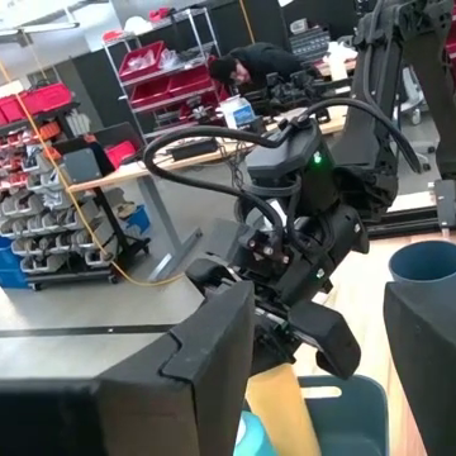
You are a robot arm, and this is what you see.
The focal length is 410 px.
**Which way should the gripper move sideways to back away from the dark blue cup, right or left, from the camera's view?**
left

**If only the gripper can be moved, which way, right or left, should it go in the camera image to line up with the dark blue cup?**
right

